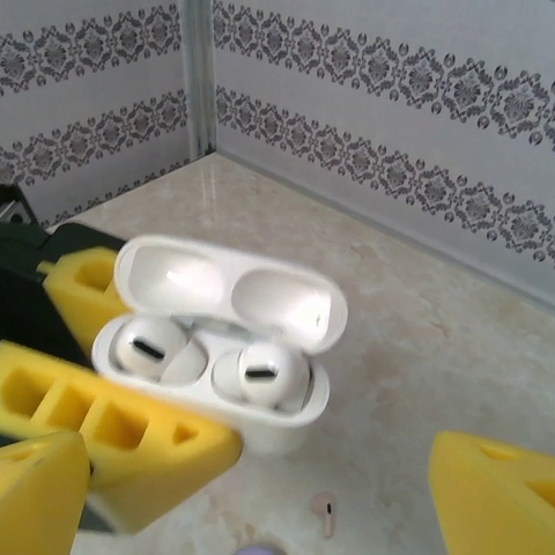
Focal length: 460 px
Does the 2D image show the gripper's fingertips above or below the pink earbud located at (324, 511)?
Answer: above
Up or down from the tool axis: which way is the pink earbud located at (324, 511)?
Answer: down
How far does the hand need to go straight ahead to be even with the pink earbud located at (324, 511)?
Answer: 7.3 inches
